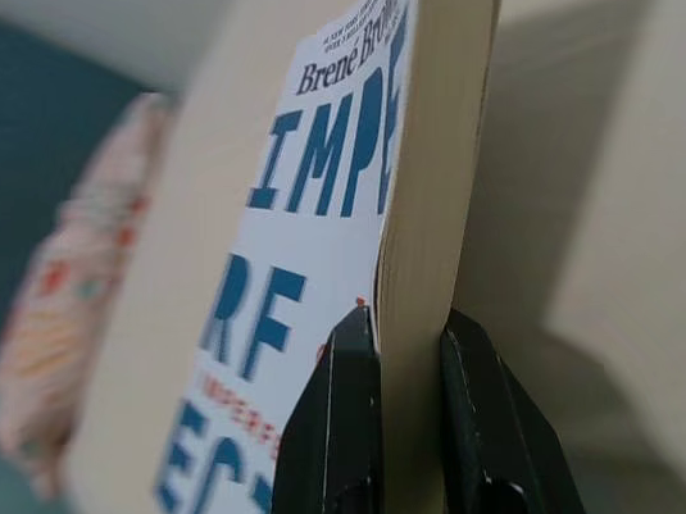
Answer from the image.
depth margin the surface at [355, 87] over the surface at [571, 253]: 5 centimeters
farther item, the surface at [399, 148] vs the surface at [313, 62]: the surface at [313, 62]
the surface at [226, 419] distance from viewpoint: 18 centimeters
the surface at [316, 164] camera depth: 18 centimeters
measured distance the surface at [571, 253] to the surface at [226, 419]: 13 centimeters
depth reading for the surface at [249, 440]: 16 centimeters
